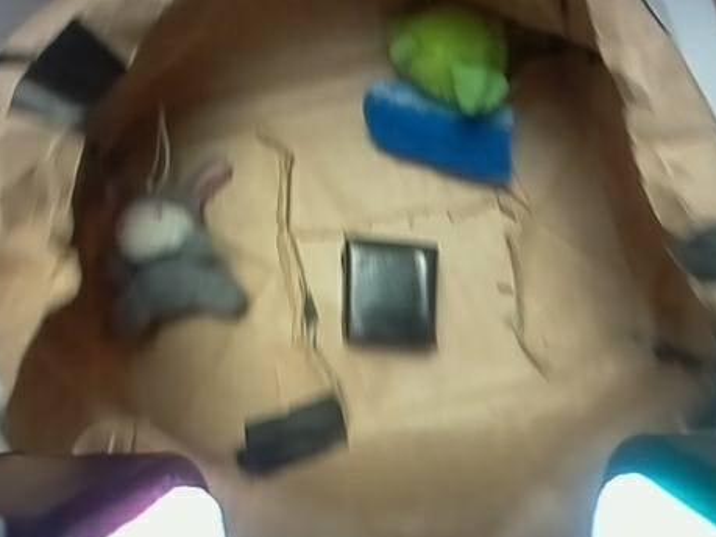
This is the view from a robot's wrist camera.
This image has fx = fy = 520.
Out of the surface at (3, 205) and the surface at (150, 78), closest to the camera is the surface at (3, 205).
